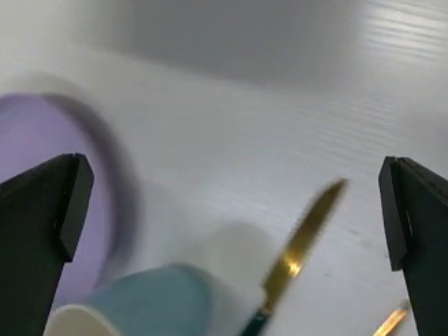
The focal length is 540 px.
Question: How far laterally do the gripper fingers have to travel to be aligned with the plate seen at (x=11, y=158), in inches? No need to be exact.
Answer: 9 inches left

Question: Compute the distance along the gripper's forward axis from the finger tips to the plate seen at (x=11, y=158). In inches, please. No need to be exact.
Answer: About 8 inches

